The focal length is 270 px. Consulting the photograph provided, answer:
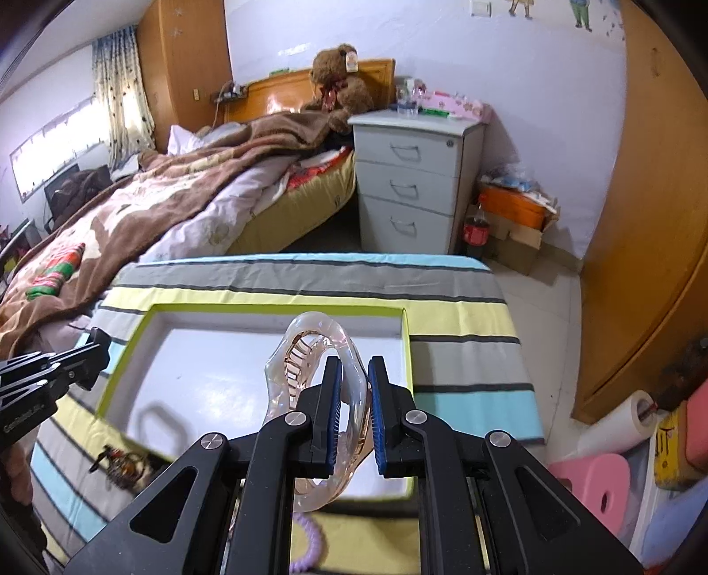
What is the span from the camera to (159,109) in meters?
1.43

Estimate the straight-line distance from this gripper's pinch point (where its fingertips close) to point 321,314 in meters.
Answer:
0.03

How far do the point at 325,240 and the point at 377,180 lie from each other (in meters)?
0.40

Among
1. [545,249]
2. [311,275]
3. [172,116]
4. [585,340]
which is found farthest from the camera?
[172,116]

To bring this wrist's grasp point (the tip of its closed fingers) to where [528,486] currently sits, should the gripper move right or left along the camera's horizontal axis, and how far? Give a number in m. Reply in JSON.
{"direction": "right", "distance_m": 0.045}

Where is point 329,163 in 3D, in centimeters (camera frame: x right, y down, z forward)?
(-8.2, -49.0, 91.2)

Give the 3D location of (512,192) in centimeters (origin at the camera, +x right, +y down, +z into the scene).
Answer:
(63.4, -41.4, 88.5)

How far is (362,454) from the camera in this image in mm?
100

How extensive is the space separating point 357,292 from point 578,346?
0.96m

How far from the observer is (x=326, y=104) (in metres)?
0.93

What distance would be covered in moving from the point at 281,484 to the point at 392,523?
0.14 m

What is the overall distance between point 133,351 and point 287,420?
259 millimetres

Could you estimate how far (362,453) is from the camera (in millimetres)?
100

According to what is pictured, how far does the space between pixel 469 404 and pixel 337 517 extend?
13.3 centimetres

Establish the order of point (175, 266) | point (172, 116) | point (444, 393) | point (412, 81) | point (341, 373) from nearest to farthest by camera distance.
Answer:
point (341, 373) < point (444, 393) < point (175, 266) < point (412, 81) < point (172, 116)

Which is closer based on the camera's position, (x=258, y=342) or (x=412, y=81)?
(x=258, y=342)

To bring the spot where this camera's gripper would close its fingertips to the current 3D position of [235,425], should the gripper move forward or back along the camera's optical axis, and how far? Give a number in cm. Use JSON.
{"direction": "forward", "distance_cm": 6.0}

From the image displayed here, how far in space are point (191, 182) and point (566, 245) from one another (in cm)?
167.6

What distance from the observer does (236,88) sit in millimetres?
1394

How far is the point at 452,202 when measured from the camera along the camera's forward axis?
818 millimetres

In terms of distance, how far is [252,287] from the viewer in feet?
1.01

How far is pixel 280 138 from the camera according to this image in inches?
33.29

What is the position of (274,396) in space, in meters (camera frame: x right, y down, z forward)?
(-0.036, 0.047, 0.118)

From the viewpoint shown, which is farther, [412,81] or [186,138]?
[186,138]

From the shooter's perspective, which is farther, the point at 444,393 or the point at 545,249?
the point at 545,249

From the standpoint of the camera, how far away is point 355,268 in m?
0.32

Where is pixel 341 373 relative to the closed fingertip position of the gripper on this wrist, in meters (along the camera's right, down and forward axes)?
(-0.006, -0.005, -0.020)
